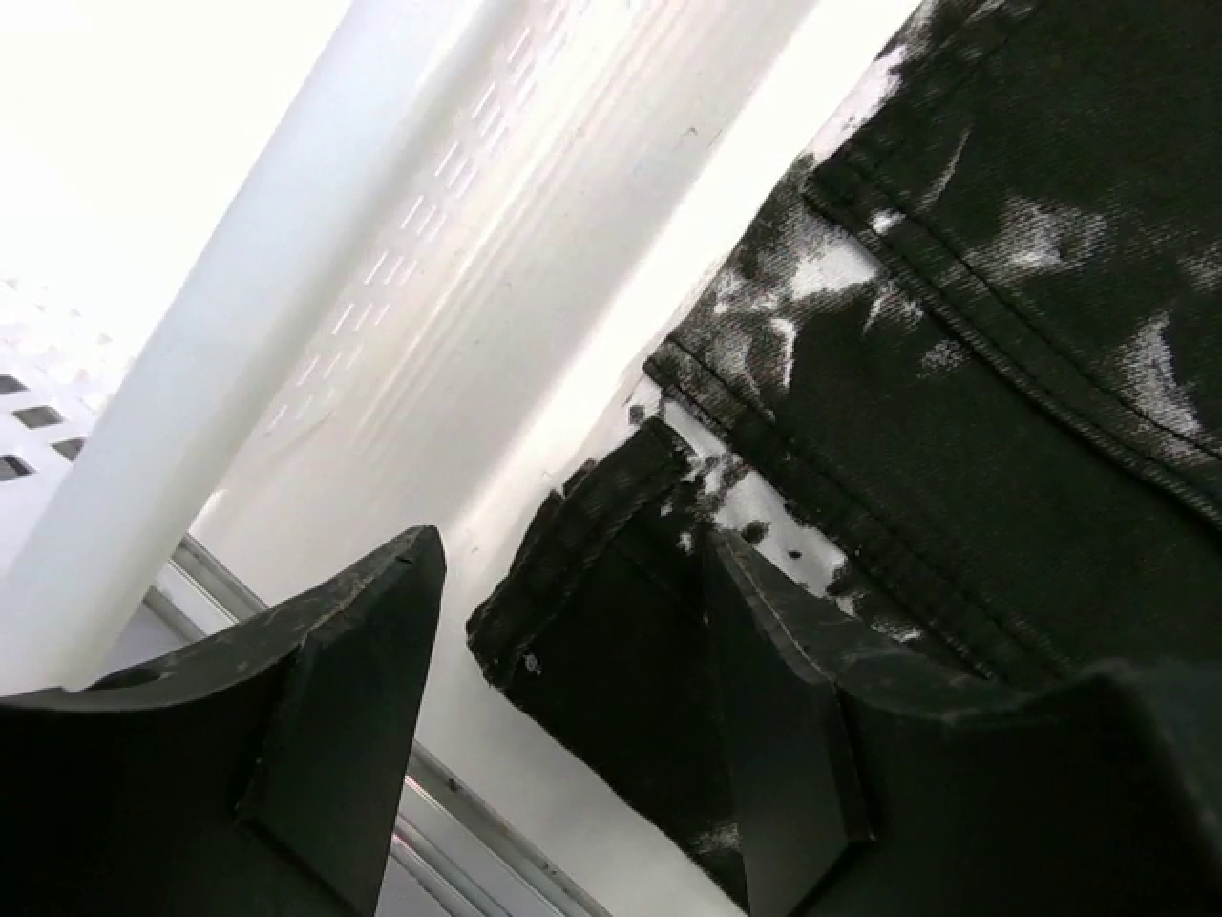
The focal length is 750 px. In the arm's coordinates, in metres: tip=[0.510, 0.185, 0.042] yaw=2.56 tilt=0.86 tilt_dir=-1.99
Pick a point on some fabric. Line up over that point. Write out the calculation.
Fabric: pixel (948, 354)
Going straight down, the gripper lands at: (582, 541)
Gap right in the image ≈ 0.072 m
Gap up in the image ≈ 0.039 m
Image right, in the arm's axes = (cos(yaw), sin(yaw)) = (cos(2.56), sin(2.56)) = (-0.836, 0.549)
Image up, in the arm's axes = (-sin(yaw), cos(yaw)) = (-0.549, -0.836)
Move = gap right × image right + gap up × image up = 0.072 × (-0.836, 0.549) + 0.039 × (-0.549, -0.836) = (-0.082, 0.007) m
New position = tip + move = (0.510, 0.185) + (-0.082, 0.007) = (0.428, 0.192) m
Length of the move = √((-0.082)² + 0.007²) = 0.082 m
Lined up before the move (within 0.02 m)? 0.082 ≥ 0.02, so no
